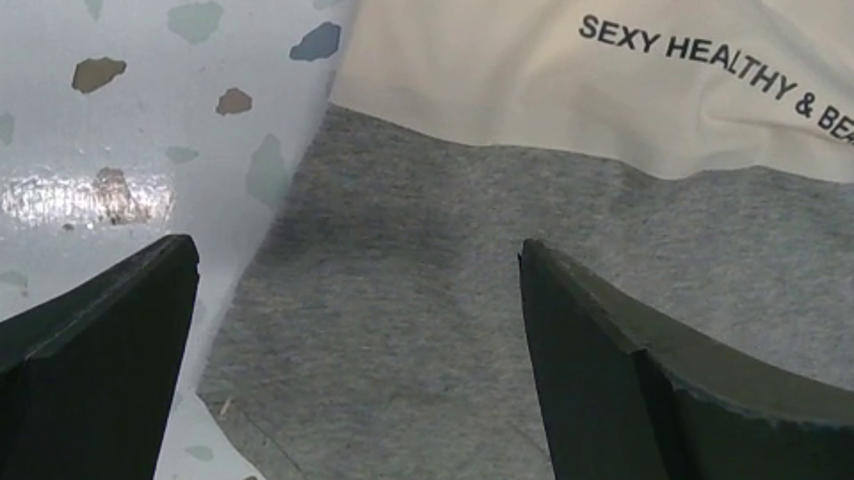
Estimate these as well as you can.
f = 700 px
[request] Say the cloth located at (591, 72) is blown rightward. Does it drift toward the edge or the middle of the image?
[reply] the edge
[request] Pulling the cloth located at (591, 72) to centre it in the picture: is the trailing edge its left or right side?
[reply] right
